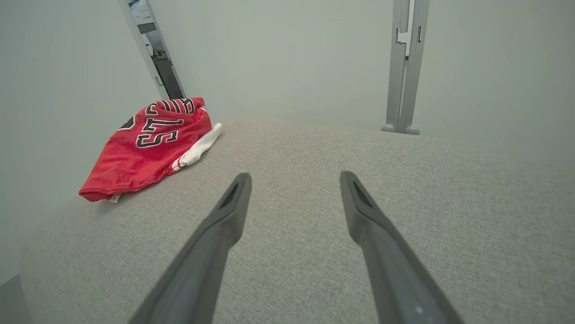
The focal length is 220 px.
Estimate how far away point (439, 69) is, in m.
0.55
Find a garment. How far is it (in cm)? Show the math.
Position in the image: (143, 144)
Opposite edges: (129, 120), (160, 179)
Size in the image = √((160 − 129)² + (179 − 120)²) = 67 px
Actual size ≈ 11.4 cm
Depth = focal length × actual size / size in the image = 220 × 11.4 / 67 = 37.4 cm
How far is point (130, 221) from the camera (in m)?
0.30
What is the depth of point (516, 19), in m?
0.43
